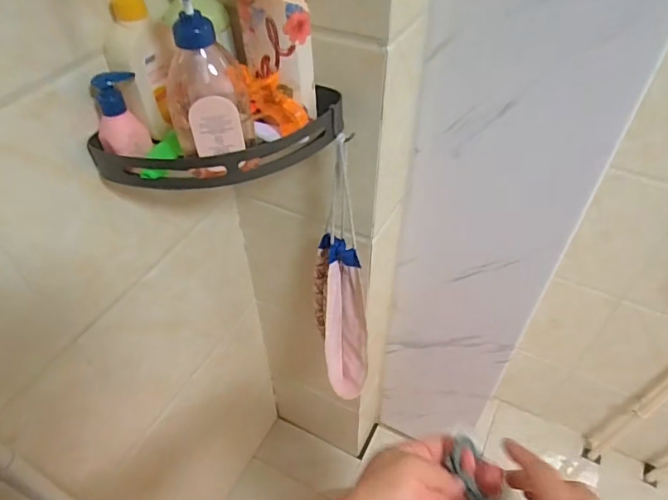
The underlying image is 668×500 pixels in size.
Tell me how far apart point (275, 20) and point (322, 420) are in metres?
1.133

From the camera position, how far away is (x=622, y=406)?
4.175ft

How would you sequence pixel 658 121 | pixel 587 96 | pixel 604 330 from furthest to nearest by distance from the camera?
pixel 604 330 > pixel 658 121 > pixel 587 96

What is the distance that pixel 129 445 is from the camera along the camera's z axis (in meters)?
0.802

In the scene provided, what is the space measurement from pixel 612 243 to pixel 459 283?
12.62 inches

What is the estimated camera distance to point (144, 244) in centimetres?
66.2

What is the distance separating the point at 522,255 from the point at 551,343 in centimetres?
52.1

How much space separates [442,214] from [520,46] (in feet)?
0.946

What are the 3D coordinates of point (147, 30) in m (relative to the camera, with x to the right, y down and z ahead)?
(-0.190, -0.225, 0.491)

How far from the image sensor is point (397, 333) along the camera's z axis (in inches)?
42.10

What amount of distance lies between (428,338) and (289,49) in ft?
2.369

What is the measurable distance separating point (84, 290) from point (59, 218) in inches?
4.60

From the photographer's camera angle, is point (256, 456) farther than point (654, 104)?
Yes

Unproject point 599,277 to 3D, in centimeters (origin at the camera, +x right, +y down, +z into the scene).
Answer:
(55.1, 5.8, 99.9)

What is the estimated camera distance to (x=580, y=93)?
1.867 ft

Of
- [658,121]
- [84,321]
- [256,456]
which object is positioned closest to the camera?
[84,321]

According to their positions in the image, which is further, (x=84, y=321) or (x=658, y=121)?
(x=658, y=121)

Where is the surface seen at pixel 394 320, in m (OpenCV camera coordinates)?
(0.130, 0.154, 1.042)

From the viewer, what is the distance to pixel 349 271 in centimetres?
72.9

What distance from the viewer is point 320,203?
0.722 metres

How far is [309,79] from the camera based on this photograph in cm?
52.8

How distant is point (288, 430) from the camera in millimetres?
1400

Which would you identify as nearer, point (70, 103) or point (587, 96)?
point (70, 103)
